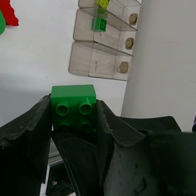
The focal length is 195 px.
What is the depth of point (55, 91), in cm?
14.0
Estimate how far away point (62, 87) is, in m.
0.14
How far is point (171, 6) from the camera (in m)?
0.70
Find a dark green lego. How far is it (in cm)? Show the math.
Pixel: (73, 104)
Endpoints: (73, 85), (73, 129)
Apparent size = 129 − 85 = 44 px
True size ≈ 3.2 cm
Depth = focal length × true size / apparent size = 195 × 3.2 / 44 = 14.2 cm
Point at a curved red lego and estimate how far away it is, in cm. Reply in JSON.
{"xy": [3, 3], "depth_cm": 28.4}
